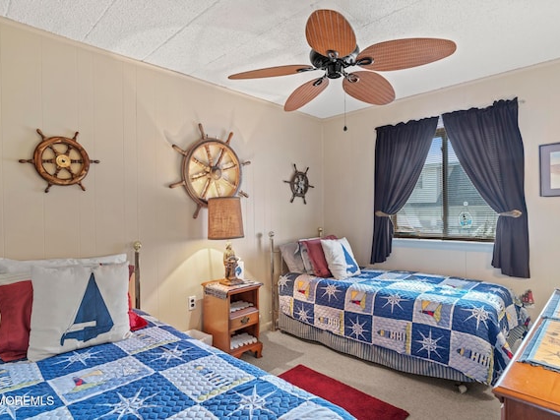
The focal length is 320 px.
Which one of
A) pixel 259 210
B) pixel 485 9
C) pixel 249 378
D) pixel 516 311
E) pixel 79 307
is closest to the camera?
pixel 249 378

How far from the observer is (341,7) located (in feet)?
6.53

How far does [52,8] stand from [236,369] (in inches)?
90.6

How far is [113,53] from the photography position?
97.6 inches

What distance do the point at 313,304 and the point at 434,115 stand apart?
7.82 feet

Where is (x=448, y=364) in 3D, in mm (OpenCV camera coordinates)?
(1211, 1113, 2379)

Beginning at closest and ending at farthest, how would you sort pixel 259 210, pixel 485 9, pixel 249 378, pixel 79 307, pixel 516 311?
pixel 249 378, pixel 79 307, pixel 485 9, pixel 516 311, pixel 259 210

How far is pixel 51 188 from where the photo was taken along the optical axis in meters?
2.19

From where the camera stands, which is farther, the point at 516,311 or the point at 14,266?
the point at 516,311

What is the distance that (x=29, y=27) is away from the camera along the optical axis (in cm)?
209

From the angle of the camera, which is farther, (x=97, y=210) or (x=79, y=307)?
(x=97, y=210)

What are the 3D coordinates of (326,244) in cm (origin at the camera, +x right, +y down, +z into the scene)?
(49, 36, 346)

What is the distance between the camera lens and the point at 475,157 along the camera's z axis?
3237 millimetres

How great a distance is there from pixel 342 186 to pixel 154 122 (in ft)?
8.20

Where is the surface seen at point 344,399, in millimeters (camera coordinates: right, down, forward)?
(458, 1345, 2318)

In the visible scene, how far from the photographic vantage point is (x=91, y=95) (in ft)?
7.81

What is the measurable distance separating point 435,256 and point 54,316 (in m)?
3.43

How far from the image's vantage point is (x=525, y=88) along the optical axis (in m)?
3.01

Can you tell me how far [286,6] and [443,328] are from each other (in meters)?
2.44

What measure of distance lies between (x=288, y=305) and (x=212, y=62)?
8.04 ft

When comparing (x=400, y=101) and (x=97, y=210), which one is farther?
(x=400, y=101)

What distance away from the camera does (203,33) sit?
7.36 ft

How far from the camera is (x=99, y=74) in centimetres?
243
